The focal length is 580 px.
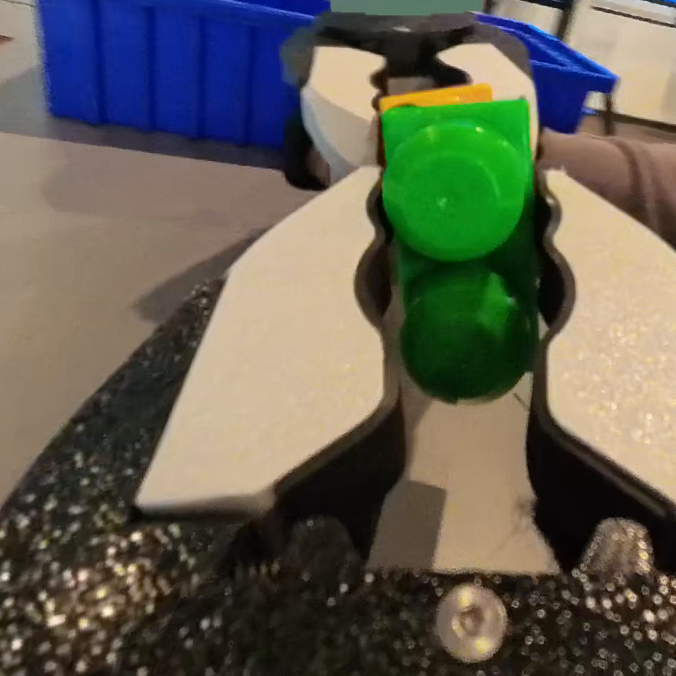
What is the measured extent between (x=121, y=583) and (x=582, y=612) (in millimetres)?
43

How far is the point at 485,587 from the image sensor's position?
0.056 m

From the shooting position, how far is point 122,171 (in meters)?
0.379

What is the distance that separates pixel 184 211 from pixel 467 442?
212mm

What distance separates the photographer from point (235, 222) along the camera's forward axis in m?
0.341

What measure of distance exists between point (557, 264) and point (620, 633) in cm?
5.6

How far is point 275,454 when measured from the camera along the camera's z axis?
0.244 ft

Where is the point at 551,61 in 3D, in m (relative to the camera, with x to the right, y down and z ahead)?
(0.199, -0.259, 0.482)

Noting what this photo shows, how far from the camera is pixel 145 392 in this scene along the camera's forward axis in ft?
0.277

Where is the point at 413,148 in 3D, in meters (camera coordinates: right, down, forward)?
(0.014, -0.036, 0.104)

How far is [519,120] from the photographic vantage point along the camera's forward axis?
0.361ft

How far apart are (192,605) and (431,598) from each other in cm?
2.1

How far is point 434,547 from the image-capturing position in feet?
0.627

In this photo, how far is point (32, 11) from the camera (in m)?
0.678

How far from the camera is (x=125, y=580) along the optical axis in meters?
0.067

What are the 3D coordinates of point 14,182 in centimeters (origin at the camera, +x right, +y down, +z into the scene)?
(-16.9, -8.9, 35.0)
